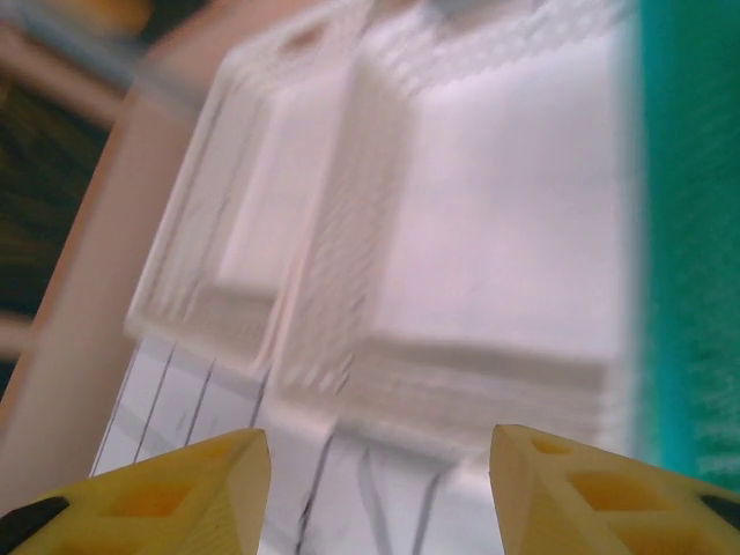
> Say the teal basket located at (x=708, y=226) is blown leftward. Does it drift toward the edge or the middle of the image?
the middle
> Trimming one side off the image so that the part of the teal basket located at (x=708, y=226) is cut out, which side goes, the left or right?
right
